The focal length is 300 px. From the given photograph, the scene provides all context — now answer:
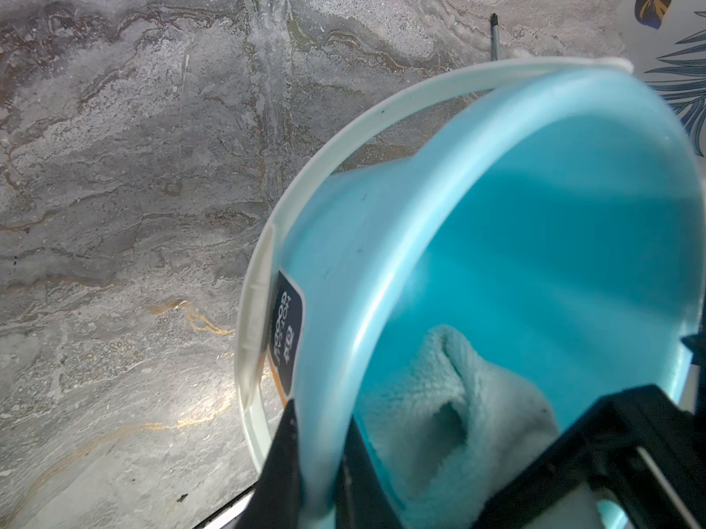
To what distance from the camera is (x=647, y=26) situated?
42.0cm

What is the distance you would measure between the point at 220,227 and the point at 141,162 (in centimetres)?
7.2

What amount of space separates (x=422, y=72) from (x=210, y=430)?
14.88 inches

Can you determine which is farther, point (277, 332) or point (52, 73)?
point (52, 73)

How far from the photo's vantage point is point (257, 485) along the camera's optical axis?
0.060m

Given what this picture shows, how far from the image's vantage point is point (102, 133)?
0.195 m

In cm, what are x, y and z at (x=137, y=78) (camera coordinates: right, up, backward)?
(-16.3, 13.2, -20.3)

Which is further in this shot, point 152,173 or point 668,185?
point 152,173

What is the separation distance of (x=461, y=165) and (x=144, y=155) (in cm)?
23.7

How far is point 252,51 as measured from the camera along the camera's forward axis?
24.0cm

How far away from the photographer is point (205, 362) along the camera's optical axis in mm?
229

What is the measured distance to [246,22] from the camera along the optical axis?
0.237 metres

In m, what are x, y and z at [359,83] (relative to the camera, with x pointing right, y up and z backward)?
(0.005, 0.165, -0.285)

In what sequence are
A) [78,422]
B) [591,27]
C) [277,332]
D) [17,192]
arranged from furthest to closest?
[591,27], [78,422], [17,192], [277,332]

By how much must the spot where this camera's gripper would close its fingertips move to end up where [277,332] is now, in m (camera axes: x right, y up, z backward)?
(-0.020, 0.022, -0.019)

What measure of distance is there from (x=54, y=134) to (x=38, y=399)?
0.573 feet

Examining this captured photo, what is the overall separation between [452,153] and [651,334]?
16.6cm

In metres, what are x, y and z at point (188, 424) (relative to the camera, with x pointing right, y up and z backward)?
(-0.131, -0.119, -0.226)

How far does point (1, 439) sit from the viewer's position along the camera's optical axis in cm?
18.0

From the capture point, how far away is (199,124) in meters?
0.223

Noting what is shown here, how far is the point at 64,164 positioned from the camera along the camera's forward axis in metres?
0.187

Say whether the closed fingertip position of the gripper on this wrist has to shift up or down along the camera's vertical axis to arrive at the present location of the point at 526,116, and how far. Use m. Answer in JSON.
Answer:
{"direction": "up", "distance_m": 0.080}

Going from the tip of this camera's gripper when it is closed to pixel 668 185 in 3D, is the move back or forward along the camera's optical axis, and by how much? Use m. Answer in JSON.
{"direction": "forward", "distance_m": 0.023}

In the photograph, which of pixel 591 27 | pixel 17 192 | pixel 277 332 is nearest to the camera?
pixel 277 332

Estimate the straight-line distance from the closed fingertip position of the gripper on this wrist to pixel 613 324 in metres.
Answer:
0.167

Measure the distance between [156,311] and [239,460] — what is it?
13.4 cm
